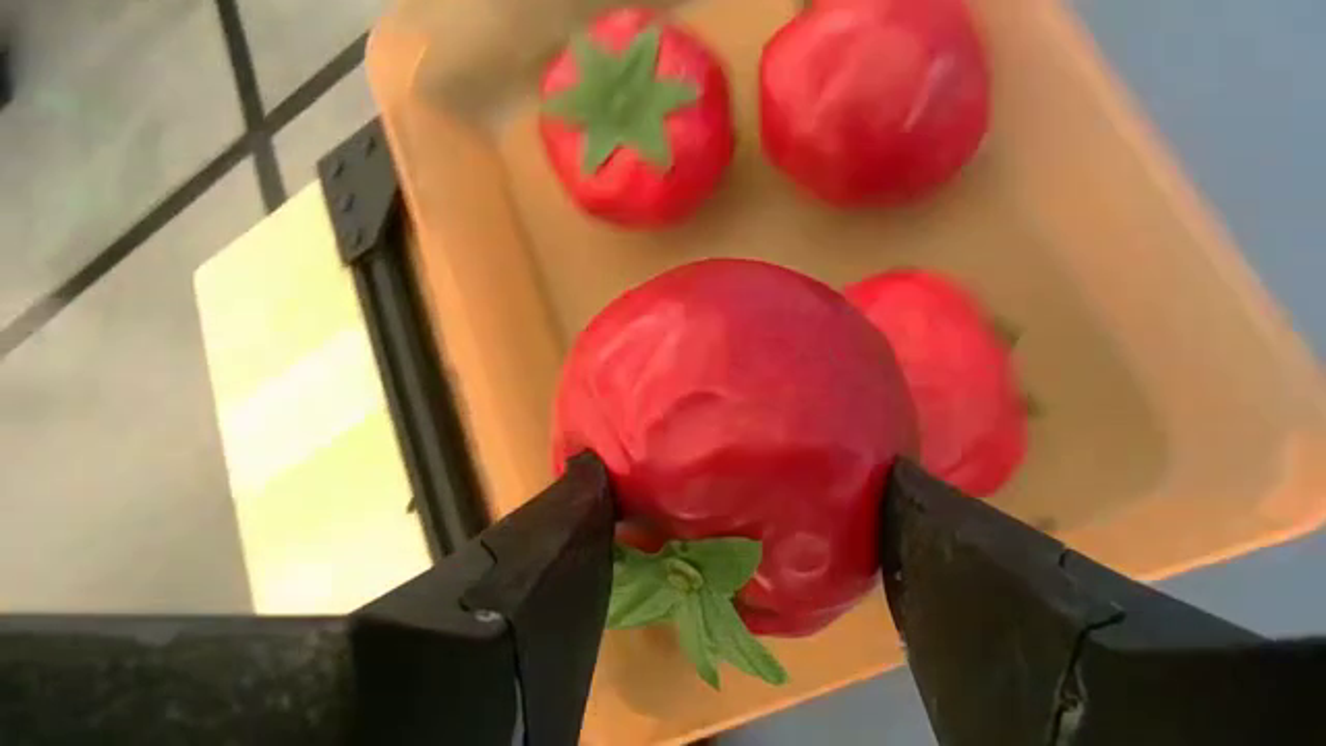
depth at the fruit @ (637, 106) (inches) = 8.1
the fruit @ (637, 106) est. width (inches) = 2.5
